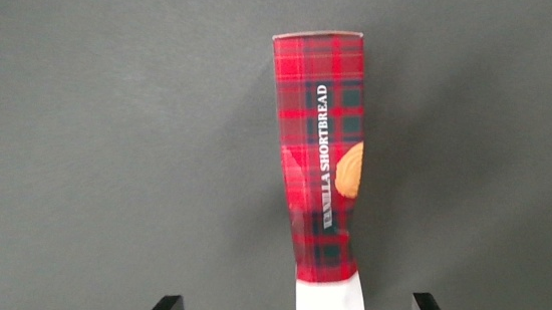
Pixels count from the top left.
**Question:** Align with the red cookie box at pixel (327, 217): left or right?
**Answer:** right

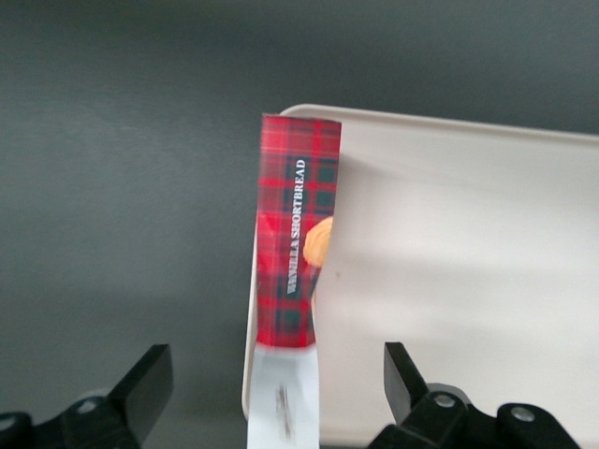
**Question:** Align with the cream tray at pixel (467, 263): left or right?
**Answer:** right

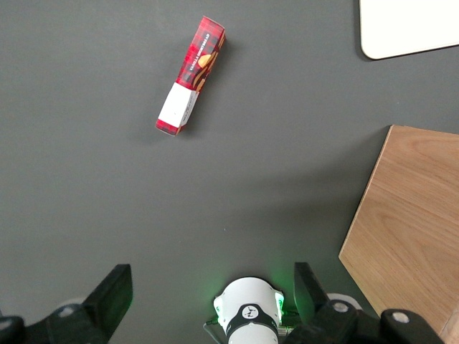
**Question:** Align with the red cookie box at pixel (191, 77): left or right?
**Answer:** left

